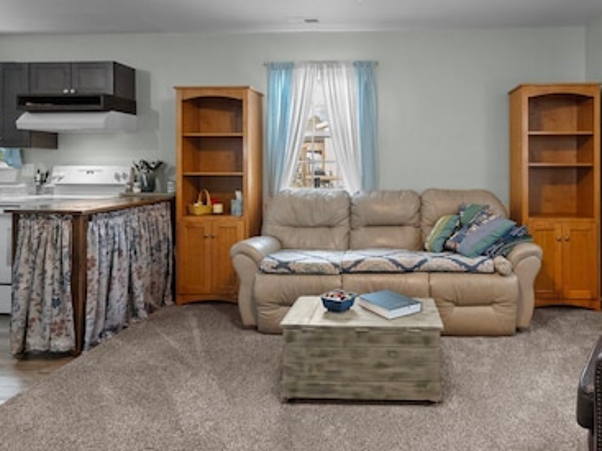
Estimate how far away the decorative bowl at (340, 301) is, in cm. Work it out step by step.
Opposite edges: (320, 298), (355, 298)
Physical size ≈ 19.0 cm
Size in pixels = 355 − 320 = 35 px
Focal length ≈ 480 px
Depth = focal length × physical size / size in pixels = 480 × 19.0 / 35 = 260.6 cm
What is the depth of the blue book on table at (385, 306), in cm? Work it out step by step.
Opposite edges: (360, 294), (416, 313)
Physical size ≈ 31.9 cm
Size in pixels = √((416 − 360)² + (313 − 294)²) = 59 px
Depth = focal length × physical size / size in pixels = 480 × 31.9 / 59 = 259.5 cm
